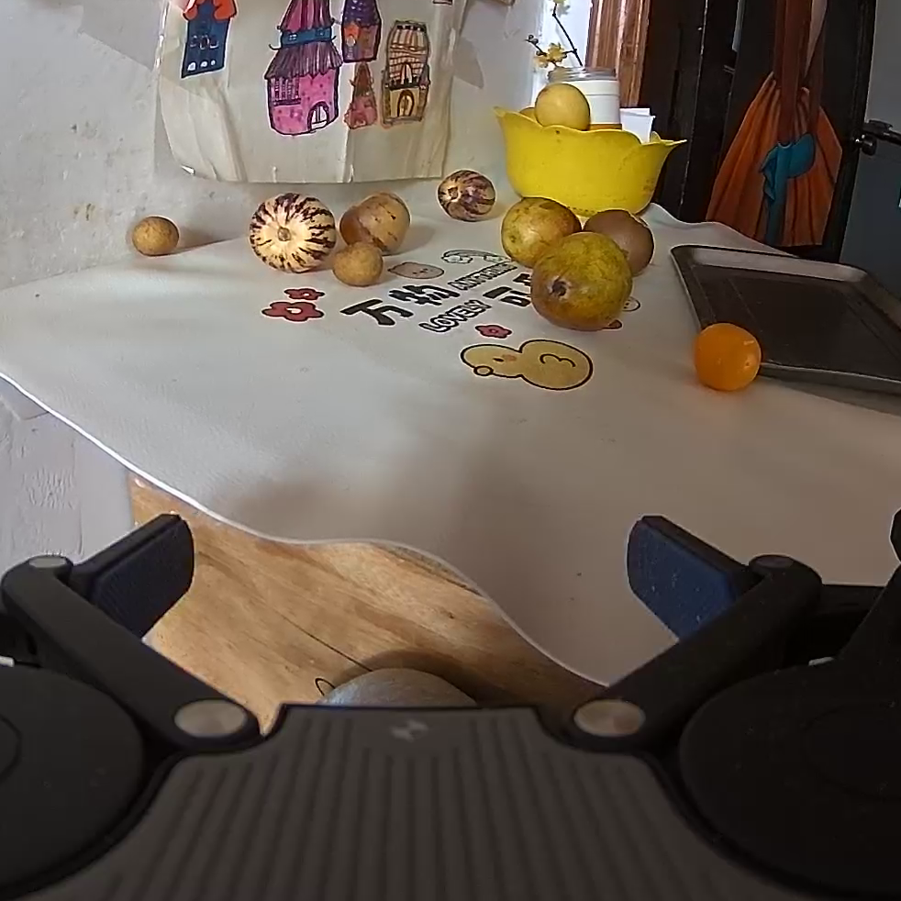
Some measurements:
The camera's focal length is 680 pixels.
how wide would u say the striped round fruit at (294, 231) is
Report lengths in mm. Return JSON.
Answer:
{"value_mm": 53}
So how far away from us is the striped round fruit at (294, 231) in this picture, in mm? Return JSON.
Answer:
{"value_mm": 395}
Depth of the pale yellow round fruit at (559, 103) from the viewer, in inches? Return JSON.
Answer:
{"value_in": 24.9}
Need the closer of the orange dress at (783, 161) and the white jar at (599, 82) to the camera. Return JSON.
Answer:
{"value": "white jar"}
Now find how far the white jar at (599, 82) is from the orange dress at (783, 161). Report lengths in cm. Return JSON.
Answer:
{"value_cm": 73.8}
